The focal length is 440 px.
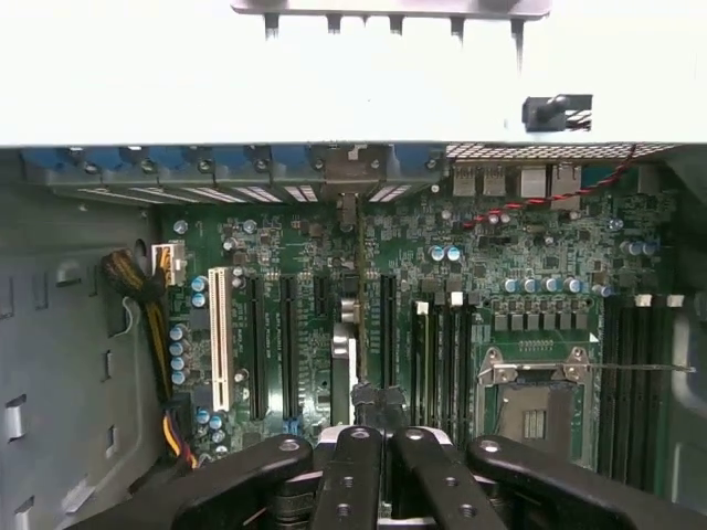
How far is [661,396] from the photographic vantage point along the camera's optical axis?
281 millimetres

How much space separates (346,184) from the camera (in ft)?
0.535

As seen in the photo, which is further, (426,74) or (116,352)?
(426,74)

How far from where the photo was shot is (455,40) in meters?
0.279

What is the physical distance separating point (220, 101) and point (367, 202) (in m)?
0.157

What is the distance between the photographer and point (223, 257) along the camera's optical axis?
265mm

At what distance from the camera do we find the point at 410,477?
0.095 metres

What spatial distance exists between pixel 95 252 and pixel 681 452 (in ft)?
1.190

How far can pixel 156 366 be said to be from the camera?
260 millimetres

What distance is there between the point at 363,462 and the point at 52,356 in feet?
0.466

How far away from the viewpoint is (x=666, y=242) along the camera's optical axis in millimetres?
275

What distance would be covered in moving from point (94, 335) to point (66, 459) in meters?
0.053

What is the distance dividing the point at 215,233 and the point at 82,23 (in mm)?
156

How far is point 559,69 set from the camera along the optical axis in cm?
28.2

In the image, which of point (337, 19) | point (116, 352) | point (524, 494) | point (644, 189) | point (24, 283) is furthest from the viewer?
point (337, 19)

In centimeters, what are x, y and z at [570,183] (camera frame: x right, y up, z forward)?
(12.1, 4.8, 24.0)

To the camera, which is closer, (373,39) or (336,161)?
(336,161)

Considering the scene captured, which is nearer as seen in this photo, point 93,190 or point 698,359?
point 93,190

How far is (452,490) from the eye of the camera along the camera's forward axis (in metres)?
0.083

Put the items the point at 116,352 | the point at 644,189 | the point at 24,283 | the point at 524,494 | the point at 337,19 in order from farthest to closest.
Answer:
the point at 337,19 > the point at 644,189 > the point at 116,352 > the point at 24,283 > the point at 524,494

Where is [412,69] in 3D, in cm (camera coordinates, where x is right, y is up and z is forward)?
(3.9, 13.0, 27.9)

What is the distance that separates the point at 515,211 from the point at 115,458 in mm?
261

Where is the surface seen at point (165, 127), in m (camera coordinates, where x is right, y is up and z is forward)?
(-0.049, 0.038, 0.114)
